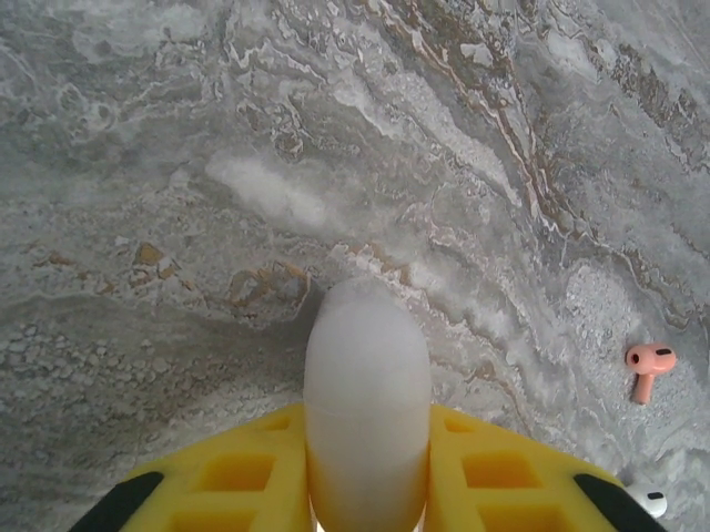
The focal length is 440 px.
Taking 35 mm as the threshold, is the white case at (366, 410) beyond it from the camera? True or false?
true
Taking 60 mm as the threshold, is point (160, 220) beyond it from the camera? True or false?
true
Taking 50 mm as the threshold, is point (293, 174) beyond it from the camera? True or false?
true
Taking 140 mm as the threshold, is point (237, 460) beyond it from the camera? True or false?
false
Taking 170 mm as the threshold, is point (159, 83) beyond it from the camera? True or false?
false
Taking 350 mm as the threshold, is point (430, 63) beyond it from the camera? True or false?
false
